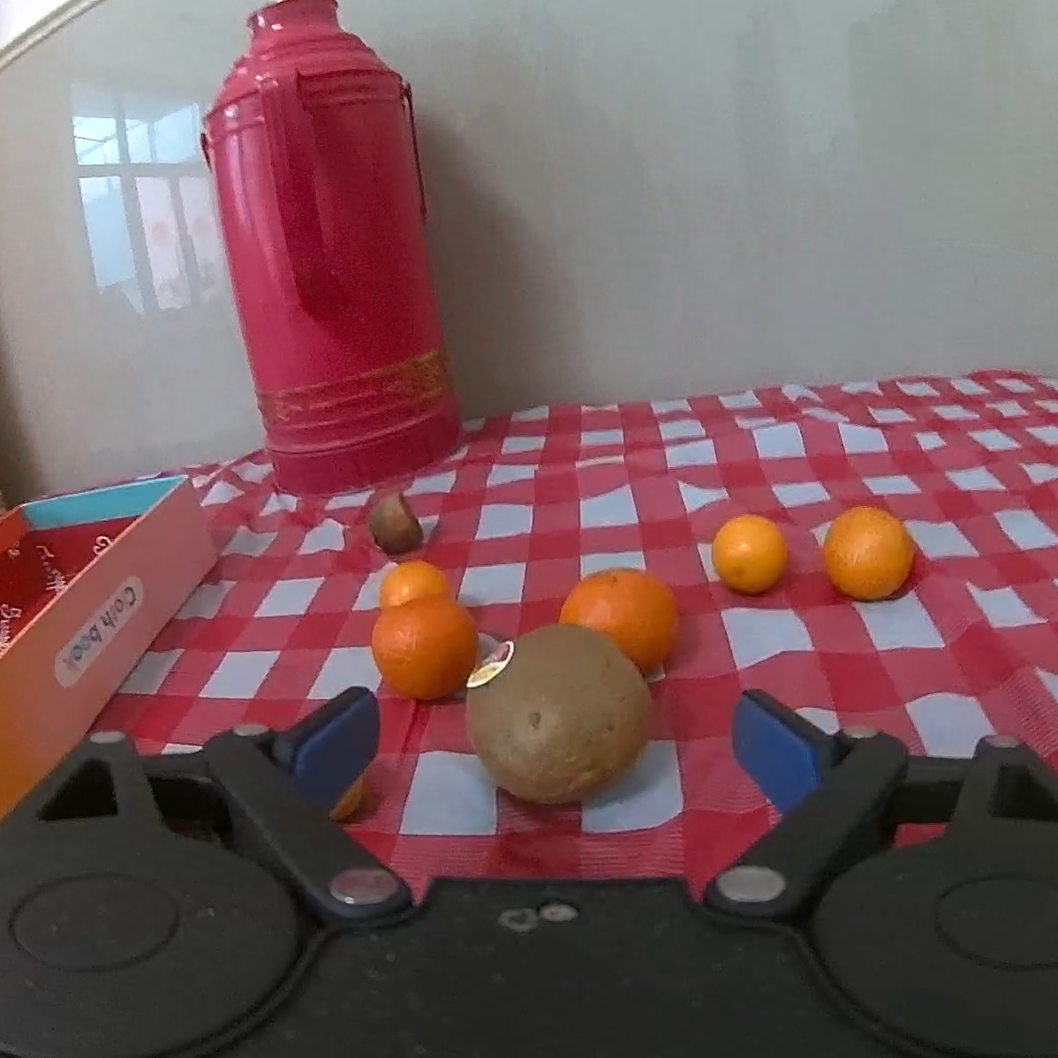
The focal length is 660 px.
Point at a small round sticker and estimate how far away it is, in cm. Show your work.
Pixel: (495, 661)
Edges: (469, 688), (513, 644)
Apparent span = √((513 − 469)² + (688 − 644)²) = 62 px
True span ≈ 1.8 cm
Depth = focal length × true span ÷ apparent span = 660 × 1.8 ÷ 62 = 19.2 cm
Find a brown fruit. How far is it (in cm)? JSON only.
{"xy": [559, 721], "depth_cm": 17.1}
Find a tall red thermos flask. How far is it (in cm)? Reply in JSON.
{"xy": [309, 127], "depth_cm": 30.8}
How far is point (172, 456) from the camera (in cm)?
59.1
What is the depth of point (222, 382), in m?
0.558
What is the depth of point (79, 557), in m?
0.364
